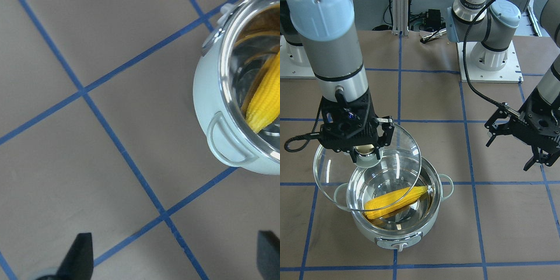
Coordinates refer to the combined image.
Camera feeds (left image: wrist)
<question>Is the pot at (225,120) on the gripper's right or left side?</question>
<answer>right</answer>
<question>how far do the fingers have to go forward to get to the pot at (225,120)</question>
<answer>~0.156 meters</answer>
